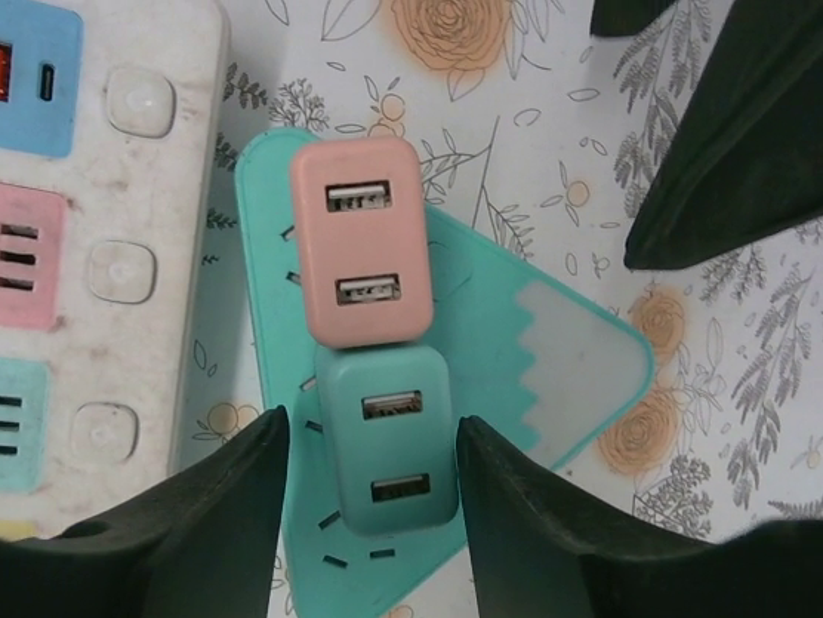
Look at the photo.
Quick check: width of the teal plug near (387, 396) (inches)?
1.0 inches
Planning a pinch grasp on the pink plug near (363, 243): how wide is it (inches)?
1.0 inches
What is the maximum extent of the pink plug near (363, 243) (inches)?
1.6 inches
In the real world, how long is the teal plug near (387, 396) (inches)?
1.6 inches
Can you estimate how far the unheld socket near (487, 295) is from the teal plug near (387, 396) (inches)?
2.3 inches
